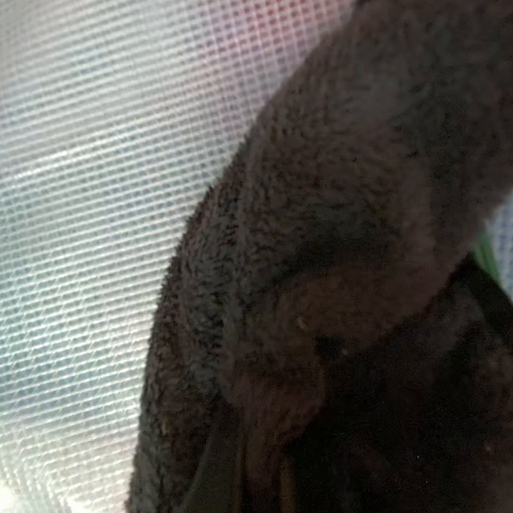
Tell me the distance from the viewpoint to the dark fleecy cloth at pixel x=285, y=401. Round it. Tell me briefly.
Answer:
0.07 metres.
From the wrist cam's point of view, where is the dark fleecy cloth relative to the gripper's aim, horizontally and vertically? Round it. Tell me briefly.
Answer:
0.00 metres to the right and 0.02 metres up, roughly.
